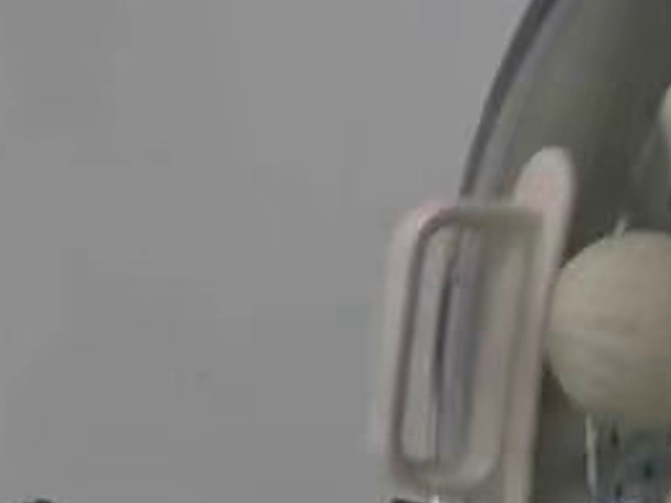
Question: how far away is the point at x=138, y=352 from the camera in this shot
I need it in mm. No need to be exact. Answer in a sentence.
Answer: The range from the camera to the point at x=138, y=352 is 546 mm.

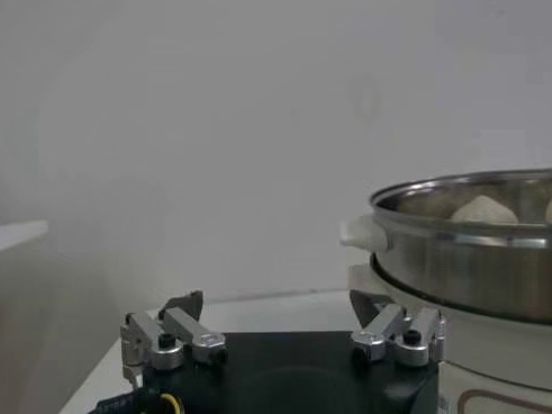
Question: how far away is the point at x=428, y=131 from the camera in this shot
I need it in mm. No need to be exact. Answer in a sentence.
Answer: The range from the camera to the point at x=428, y=131 is 671 mm.

